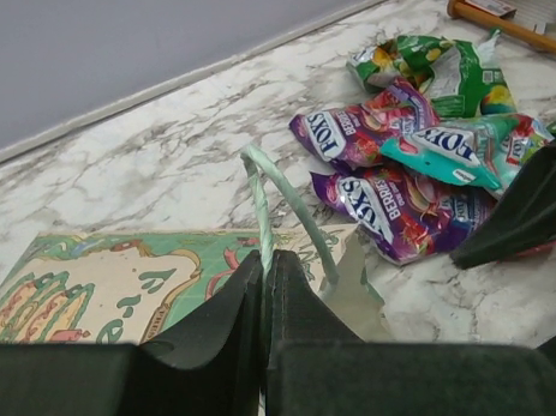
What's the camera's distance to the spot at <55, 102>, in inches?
25.9 in.
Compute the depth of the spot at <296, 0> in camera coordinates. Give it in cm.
75.2 cm.
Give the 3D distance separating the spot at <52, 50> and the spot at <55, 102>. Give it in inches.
2.9 in.
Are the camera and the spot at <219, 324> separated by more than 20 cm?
No.
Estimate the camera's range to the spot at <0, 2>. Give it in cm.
55.6 cm.
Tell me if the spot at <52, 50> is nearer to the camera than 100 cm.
Yes.
